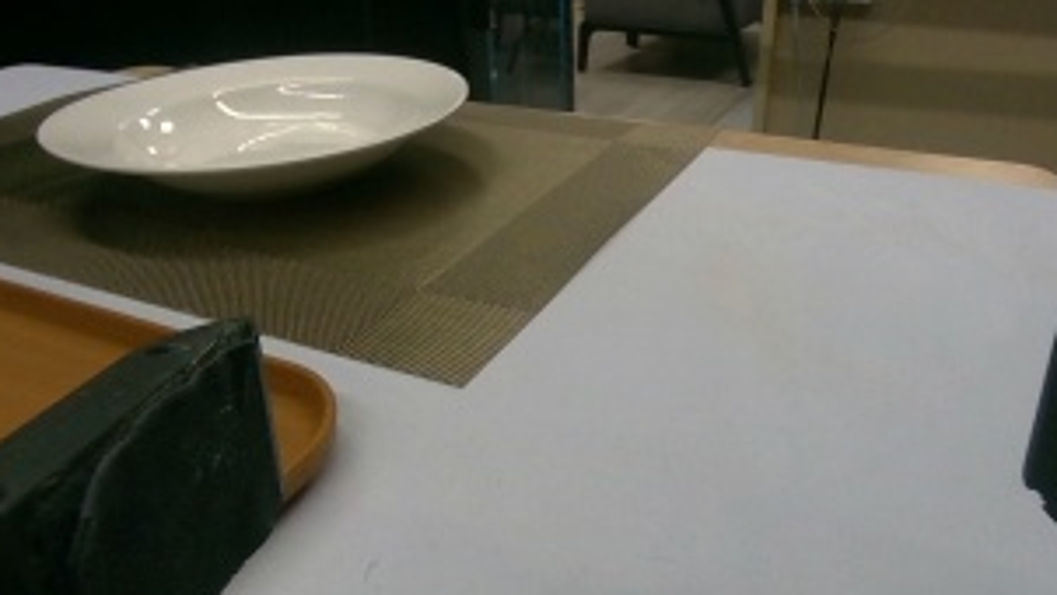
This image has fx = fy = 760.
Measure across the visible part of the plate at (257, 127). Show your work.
True span ≈ 18.8 cm
Edge pixels: (47, 148), (455, 108)
Apparent span = √((455 - 47)² + (148 - 108)²) = 410 px
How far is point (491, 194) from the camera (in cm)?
38.5
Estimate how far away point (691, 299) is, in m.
0.292
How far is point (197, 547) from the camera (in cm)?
7.1
